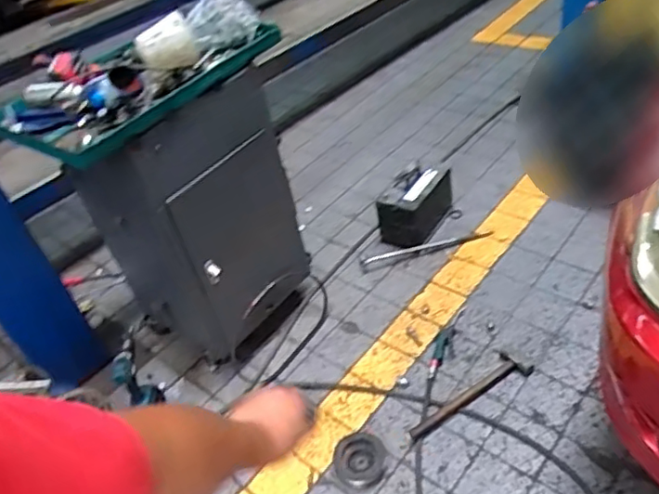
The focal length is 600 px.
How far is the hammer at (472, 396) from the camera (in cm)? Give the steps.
Edge pixels: (410, 437), (533, 364)
Real span across the view ≈ 40.9 cm
Span in pixels = sqrt((533 - 410)^2 + (437 - 364)^2) = 143 px
Distance = focal length * real span / span in pixels = 600 * 40.9 / 143 = 171.6 cm
